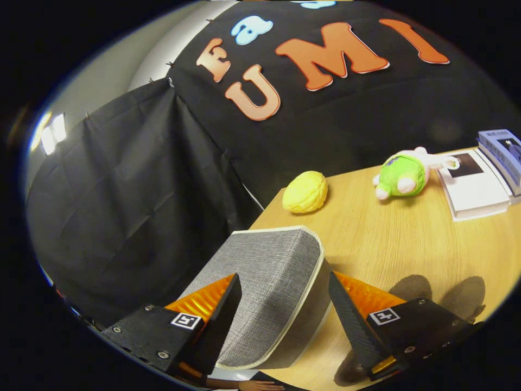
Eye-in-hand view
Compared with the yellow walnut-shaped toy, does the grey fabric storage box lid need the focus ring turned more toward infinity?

No

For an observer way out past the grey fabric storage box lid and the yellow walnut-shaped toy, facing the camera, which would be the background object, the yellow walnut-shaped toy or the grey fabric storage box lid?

The grey fabric storage box lid

